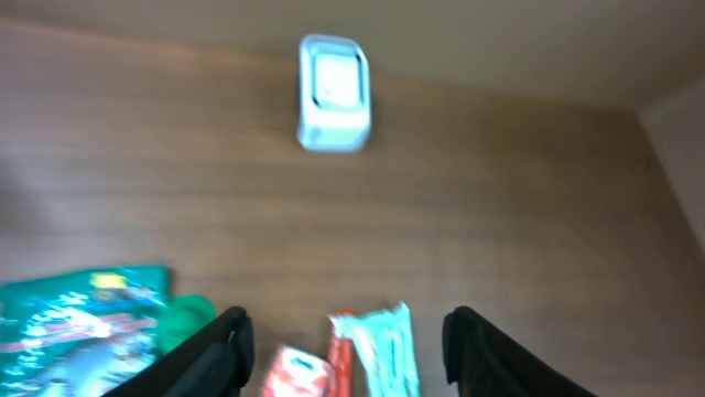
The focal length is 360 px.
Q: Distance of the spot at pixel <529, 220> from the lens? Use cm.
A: approx. 57.2 centimetres
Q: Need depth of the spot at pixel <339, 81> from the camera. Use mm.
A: approx. 466 millimetres
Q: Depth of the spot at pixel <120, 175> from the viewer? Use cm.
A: approx. 41.3 centimetres
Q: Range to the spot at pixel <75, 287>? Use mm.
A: approx. 339 millimetres
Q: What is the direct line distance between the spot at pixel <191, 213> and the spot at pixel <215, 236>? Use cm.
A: approx. 4.0 centimetres
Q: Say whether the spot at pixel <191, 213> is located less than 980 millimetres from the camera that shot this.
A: yep
